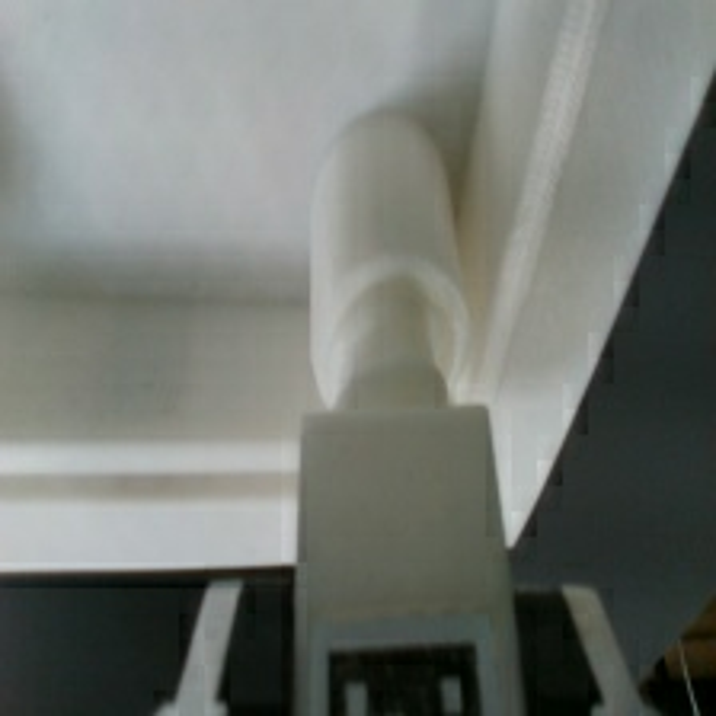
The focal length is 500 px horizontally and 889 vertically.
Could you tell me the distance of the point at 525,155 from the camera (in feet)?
0.30

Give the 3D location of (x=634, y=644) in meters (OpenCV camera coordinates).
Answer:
(0.145, 0.088, 0.271)

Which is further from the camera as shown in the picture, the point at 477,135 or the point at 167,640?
the point at 167,640

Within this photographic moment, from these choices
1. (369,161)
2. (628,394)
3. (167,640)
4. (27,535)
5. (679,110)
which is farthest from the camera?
(167,640)

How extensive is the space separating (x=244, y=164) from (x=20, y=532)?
81 mm

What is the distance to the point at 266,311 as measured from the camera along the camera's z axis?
13.4 centimetres

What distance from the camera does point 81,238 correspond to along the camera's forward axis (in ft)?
0.40

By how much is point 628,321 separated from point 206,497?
127 millimetres

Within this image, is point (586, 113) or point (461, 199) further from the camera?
point (461, 199)

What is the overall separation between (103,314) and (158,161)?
3.1 cm

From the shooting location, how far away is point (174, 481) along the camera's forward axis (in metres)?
0.13

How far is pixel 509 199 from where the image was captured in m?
0.10

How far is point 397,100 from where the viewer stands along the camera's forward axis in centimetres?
11.2

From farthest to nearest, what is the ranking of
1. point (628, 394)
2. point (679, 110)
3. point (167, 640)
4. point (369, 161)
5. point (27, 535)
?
point (167, 640) → point (628, 394) → point (27, 535) → point (369, 161) → point (679, 110)

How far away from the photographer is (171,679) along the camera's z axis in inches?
9.83

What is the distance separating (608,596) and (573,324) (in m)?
0.16

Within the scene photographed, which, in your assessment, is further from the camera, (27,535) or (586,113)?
(27,535)

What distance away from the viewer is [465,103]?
0.11 metres

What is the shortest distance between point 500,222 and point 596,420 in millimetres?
95

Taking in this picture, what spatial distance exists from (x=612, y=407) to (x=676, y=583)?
0.343 ft

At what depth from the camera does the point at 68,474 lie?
0.12 m

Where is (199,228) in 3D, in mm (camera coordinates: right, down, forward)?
(-40, -17, 124)

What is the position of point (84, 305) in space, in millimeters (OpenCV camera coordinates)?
(-72, -7, 131)
